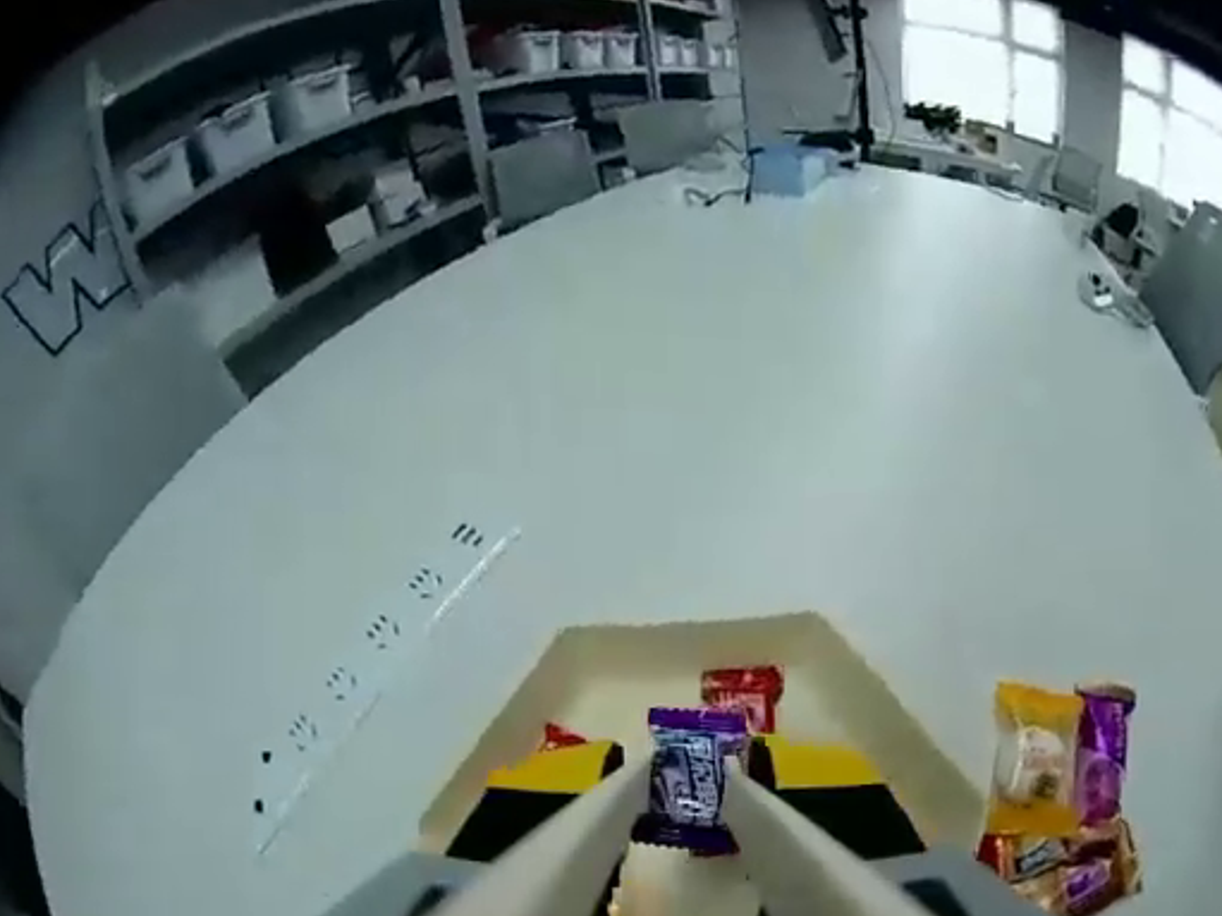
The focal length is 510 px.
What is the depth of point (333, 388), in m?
0.49
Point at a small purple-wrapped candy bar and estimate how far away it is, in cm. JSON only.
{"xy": [692, 776], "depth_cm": 11.6}
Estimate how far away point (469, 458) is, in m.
0.36
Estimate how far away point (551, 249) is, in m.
0.72
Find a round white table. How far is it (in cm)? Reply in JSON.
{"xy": [718, 398], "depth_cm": 37.3}
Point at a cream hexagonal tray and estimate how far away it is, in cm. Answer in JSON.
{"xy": [862, 687], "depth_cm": 18.8}
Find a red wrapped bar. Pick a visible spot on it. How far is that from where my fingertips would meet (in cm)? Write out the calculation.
Where the fingertips would meet: pixel (670, 713), depth ≈ 12.4 cm
Red wrapped bar: pixel (742, 694), depth ≈ 20.2 cm
Ahead = object depth − fingertip depth = 20.2 − 12.4 = 7.8 cm
Right of the fingertips ≈ 2.9 cm
Down from the fingertips ≈ 2.3 cm
Straight-line distance = √(ahead² + right² + down²) = √(7.8² + 2.9² + 2.3²) = 8.6 cm
